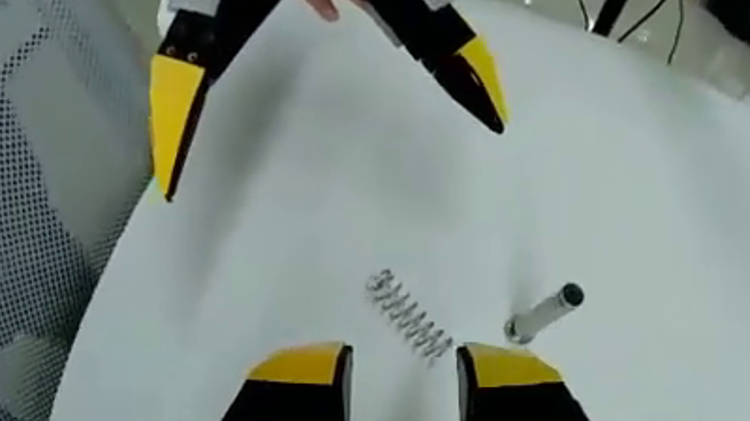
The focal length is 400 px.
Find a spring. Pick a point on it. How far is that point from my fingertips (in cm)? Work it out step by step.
Where the fingertips would meet: at (403, 368), depth ≈ 12.5 cm
Spring: at (421, 333), depth ≈ 19.1 cm
Ahead = object depth - fingertip depth = 19.1 - 12.5 = 6.6 cm
Right of the fingertips ≈ 1.1 cm
Down from the fingertips ≈ 1.2 cm
Total distance = √(ahead² + right² + down²) = √(6.6² + 1.1² + 1.2²) = 6.8 cm
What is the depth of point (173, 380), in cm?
15.2
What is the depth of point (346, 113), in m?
0.277
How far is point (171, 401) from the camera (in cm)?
14.5
